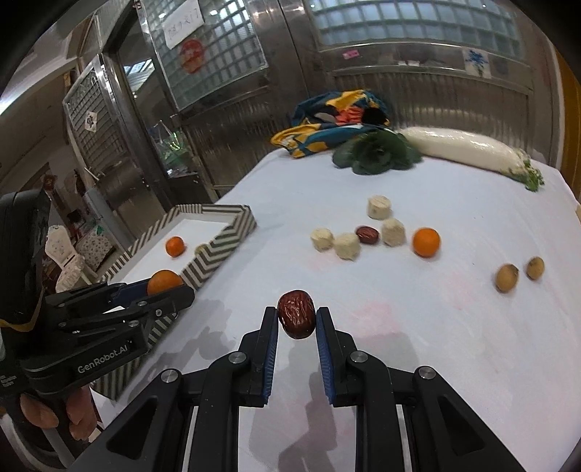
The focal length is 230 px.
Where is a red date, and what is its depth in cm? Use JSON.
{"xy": [296, 314], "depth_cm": 11.9}
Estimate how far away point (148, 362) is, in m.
0.201
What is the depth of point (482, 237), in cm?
19.9
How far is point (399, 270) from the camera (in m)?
0.210
